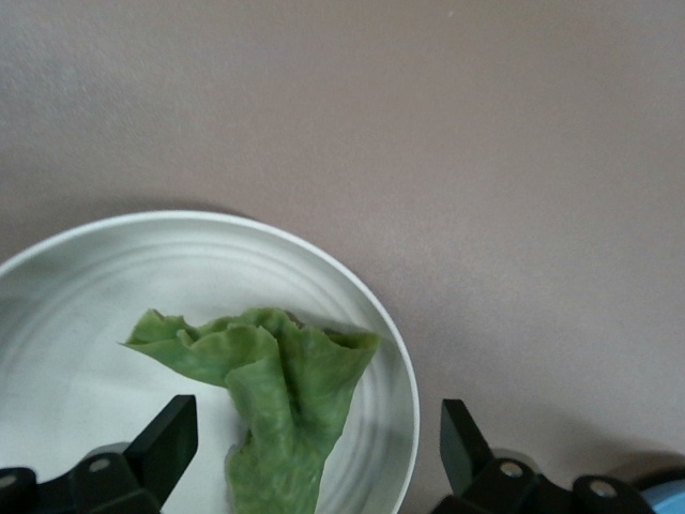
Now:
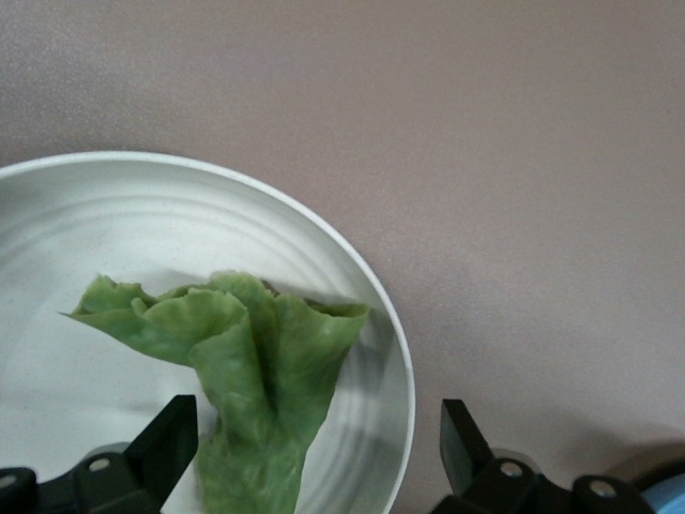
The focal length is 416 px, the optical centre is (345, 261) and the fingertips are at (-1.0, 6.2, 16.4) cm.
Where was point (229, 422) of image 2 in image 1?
[260, 437]
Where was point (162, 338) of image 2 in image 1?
[202, 364]
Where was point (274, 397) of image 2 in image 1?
[298, 415]
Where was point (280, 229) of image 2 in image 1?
[304, 269]
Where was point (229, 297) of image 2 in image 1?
[261, 330]
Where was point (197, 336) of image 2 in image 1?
[233, 362]
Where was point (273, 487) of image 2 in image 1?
[297, 493]
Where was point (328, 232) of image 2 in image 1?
[345, 275]
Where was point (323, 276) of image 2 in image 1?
[340, 308]
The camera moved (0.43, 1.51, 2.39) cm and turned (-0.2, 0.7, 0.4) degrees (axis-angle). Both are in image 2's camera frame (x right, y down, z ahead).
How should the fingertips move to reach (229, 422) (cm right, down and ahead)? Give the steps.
Same point in image 1: (260, 437)
Lens distortion: small
Without the rotation = (260, 437) rotated by (0.2, -0.7, -0.4) degrees = (256, 436)
Parallax in x = 256 - 229 = 27 px
Pixels from centre = 256 - 345 = -89 px
Depth = (focal length * move right - pixels from centre * move ahead) / parallax = (416 * 0.43 - (-89) * 2.39) / 27 = (178.88 - (-212.71)) / 27 = 391.59 / 27 = 14.5 cm
Right of the camera = (x - centre x) * depth / focal length = (229 - 345) * 14.5 / 416 = -4.0 cm
Down from the camera = (y - centre y) * depth / focal length = (422 - 261) * 14.5 / 416 = 5.6 cm
From the fingertips = (right, down, depth) - fingertips = (-4.0, 5.6, 14.5) - (-1.0, 6.2, 16.4) = (-3.0, -0.6, -1.9) cm
Between the fingers? maybe
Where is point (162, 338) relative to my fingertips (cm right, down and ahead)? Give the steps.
Same point in image 1: (202, 364)
Lens distortion: small
Without the rotation = (202, 364) rotated by (0.2, -0.7, -0.4) degrees = (197, 364)
Parallax in x = 197 - 162 = 35 px
Pixels from centre = 197 - 345 = -148 px
Depth = (focal length * move right - pixels from centre * move ahead) / parallax = (416 * 0.43 - (-148) * 2.39) / 35 = (178.88 - (-353.72)) / 35 = 532.6 / 35 = 15.2 cm
Right of the camera = (x - centre x) * depth / focal length = (162 - 345) * 15.2 / 416 = -6.7 cm
Down from the camera = (y - centre y) * depth / focal length = (338 - 261) * 15.2 / 416 = 2.8 cm
From the fingertips = (right, down, depth) - fingertips = (-6.7, 2.8, 15.2) - (-1.0, 6.2, 16.4) = (-5.7, -3.4, -1.2) cm
Between the fingers? no
